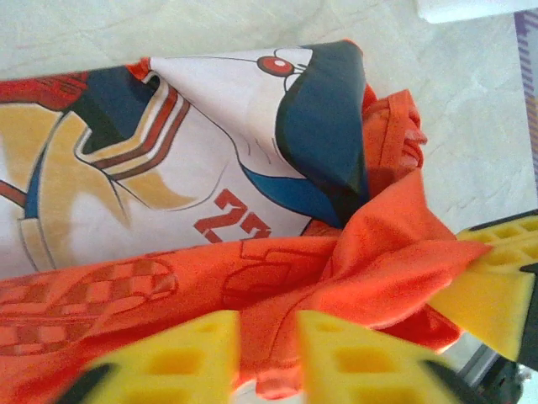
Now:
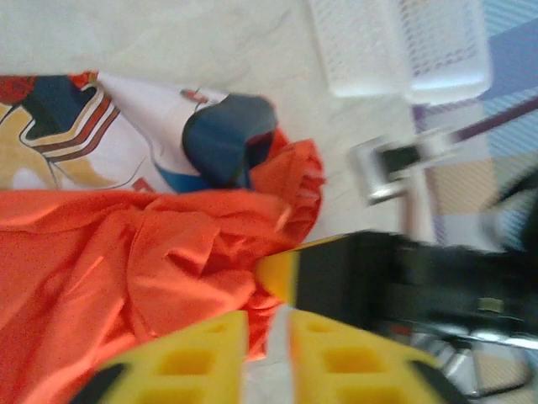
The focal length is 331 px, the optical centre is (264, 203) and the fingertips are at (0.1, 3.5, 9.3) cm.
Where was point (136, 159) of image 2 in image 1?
[217, 165]
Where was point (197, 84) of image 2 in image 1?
[267, 39]
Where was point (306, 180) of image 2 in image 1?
[406, 146]
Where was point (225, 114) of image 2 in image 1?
[321, 86]
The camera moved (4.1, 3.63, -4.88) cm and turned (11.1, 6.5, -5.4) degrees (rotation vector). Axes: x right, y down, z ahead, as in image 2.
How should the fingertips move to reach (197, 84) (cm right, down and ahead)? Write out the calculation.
Same point in image 1: (267, 39)
Lens distortion: small
Corrected for the turn = (267, 39) rotated by (-11.1, -6.5, 5.4) degrees = (242, 112)
Shift in x = 242 - 197 = 45 px
Pixels from centre = 242 - 264 = -22 px
Depth = (focal length * move right - pixels from centre * move ahead) / shift = (331 * 4.1 - (-22) * (-4.88)) / 45 = (1357.1 - 107.36) / 45 = 1249.74 / 45 = 27.8 cm
Right of the camera = (x - centre x) * depth / focal length = (197 - 264) * 27.8 / 331 = -5.6 cm
Down from the camera = (y - centre y) * depth / focal length = (84 - 203) * 27.8 / 331 = -10.0 cm
From the fingertips = (right, down, depth) - fingertips = (-5.6, -10.0, 27.8) - (0.1, 3.5, 9.3) = (-5.7, -13.5, 18.5) cm
Between the fingers? no
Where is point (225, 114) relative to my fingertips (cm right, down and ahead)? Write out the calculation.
Same point in image 1: (321, 86)
Lens distortion: small
Corrected for the turn = (321, 86) rotated by (-11.1, -6.5, 5.4) degrees = (288, 159)
Shift in x = 288 - 225 = 63 px
Pixels from centre = 288 - 264 = 24 px
Depth = (focal length * move right - pixels from centre * move ahead) / shift = (331 * 4.1 - 24 * (-4.88)) / 63 = (1357.1 - (-117.12)) / 63 = 1474.22 / 63 = 23.4 cm
Right of the camera = (x - centre x) * depth / focal length = (225 - 264) * 23.4 / 331 = -2.8 cm
Down from the camera = (y - centre y) * depth / focal length = (114 - 203) * 23.4 / 331 = -6.3 cm
From the fingertips = (right, down, depth) - fingertips = (-2.8, -6.3, 23.4) - (0.1, 3.5, 9.3) = (-2.9, -9.8, 14.1) cm
Between the fingers? no
